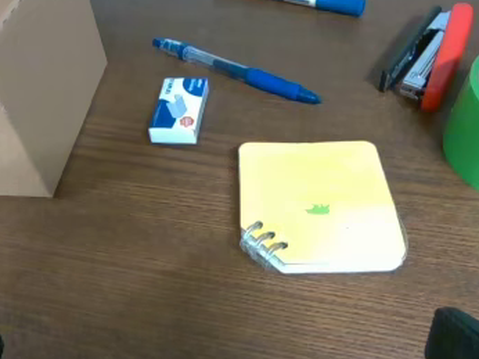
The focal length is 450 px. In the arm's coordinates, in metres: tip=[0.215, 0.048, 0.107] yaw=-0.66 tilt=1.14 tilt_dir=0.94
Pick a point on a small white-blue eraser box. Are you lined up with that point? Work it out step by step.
Small white-blue eraser box: at (177, 118)
Spot straight below the gripper: below the image
Error right in the image: about -0.033 m
Error up in the image: about 0.173 m
Image right, in the arm's axes = (cos(yaw), sin(yaw)) = (cos(-0.66), sin(-0.66)) = (0.790, -0.613)
Image up, in the arm's axes = (-sin(yaw), cos(yaw)) = (0.613, 0.790)
Move = error right * image right + error up * image up = -0.033 * (0.790, -0.613) + 0.173 * (0.613, 0.790) = (0.080, 0.157) m
Goal = tip + move = (0.215, 0.048) + (0.080, 0.157) = (0.295, 0.205) m
Length of the move = sqrt(0.080^2 + 0.157^2) = 0.176 m
Lined up (within 0.02 m)? 0.176 >= 0.02, so no
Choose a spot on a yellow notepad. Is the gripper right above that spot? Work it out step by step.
Yellow notepad: at (316, 194)
Spot straight below the gripper: below the image
Error right in the image: about 0.047 m
Error up in the image: about 0.110 m
Image right, in the arm's axes = (cos(yaw), sin(yaw)) = (cos(-0.66), sin(-0.66)) = (0.790, -0.613)
Image up, in the arm's axes = (-sin(yaw), cos(yaw)) = (0.613, 0.790)
Move = error right * image right + error up * image up = 0.047 * (0.790, -0.613) + 0.110 * (0.613, 0.790) = (0.105, 0.058) m
Goal = tip + move = (0.215, 0.048) + (0.105, 0.058) = (0.320, 0.106) m
Length of the move = sqrt(0.105^2 + 0.058^2) = 0.120 m
Lined up (within 0.02 m)? 0.120 >= 0.02, so no
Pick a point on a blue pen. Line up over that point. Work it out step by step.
Blue pen: at (256, 78)
Spot straight below the gripper: below the image
Error right in the image: about 0.020 m
Error up in the image: about 0.216 m
Image right, in the arm's axes = (cos(yaw), sin(yaw)) = (cos(-0.66), sin(-0.66)) = (0.790, -0.613)
Image up, in the arm's axes = (-sin(yaw), cos(yaw)) = (0.613, 0.790)
Move = error right * image right + error up * image up = 0.020 * (0.790, -0.613) + 0.216 * (0.613, 0.790) = (0.148, 0.158) m
Goal = tip + move = (0.215, 0.048) + (0.148, 0.158) = (0.363, 0.206) m
Length of the move = sqrt(0.148^2 + 0.158^2) = 0.216 m
Lined up already (within 0.02 m)? 0.216 >= 0.02, so no
